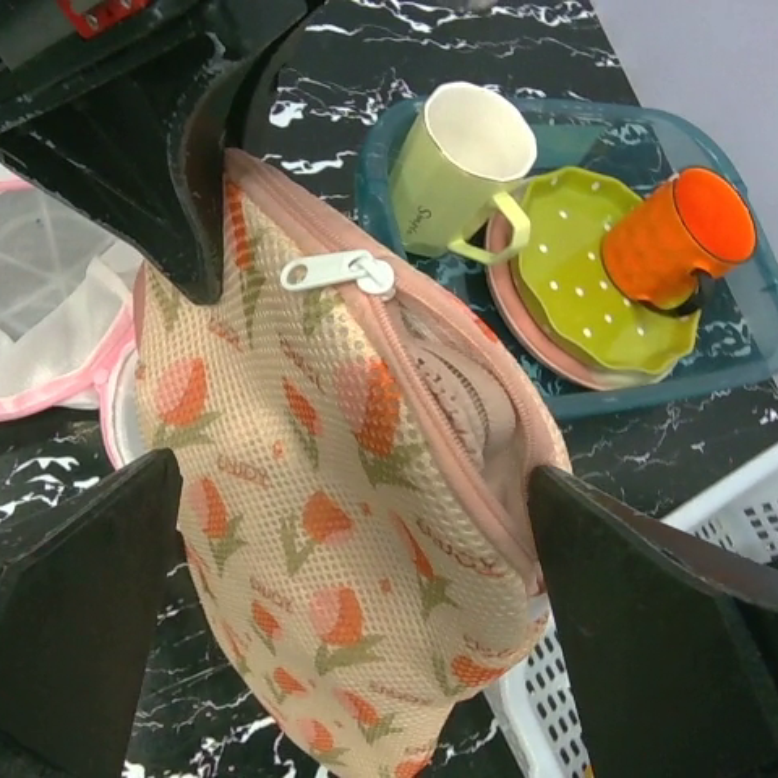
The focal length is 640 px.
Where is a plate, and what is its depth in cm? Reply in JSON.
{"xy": [572, 203], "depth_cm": 55.9}
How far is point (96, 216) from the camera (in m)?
0.173
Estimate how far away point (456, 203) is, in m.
0.431
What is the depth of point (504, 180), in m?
0.409
